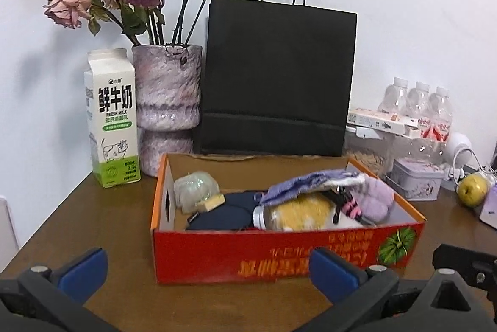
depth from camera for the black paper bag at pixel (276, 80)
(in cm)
50.2

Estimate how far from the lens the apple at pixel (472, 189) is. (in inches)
18.7

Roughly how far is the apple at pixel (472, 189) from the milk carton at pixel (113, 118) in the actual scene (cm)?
70.0

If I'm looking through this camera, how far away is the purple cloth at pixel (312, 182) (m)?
0.349

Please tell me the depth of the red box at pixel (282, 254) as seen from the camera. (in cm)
31.2

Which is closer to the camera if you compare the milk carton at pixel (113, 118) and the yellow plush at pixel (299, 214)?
yellow plush

